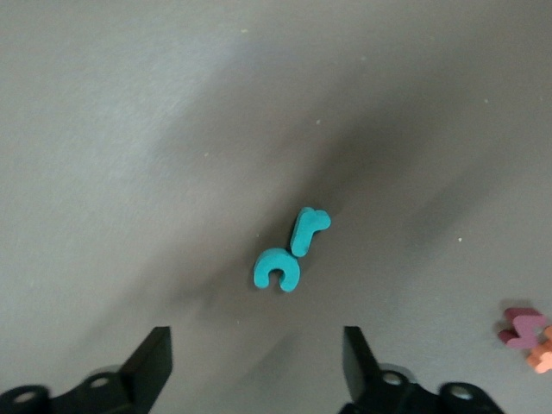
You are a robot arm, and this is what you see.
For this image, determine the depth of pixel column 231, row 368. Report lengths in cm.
about 20.1 cm

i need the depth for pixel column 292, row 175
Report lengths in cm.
about 17.4 cm

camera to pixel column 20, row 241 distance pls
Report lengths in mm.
about 168 mm

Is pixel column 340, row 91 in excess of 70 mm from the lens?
yes

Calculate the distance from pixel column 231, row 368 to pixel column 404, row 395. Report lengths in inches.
about 5.0 in

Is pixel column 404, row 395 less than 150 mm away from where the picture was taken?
yes

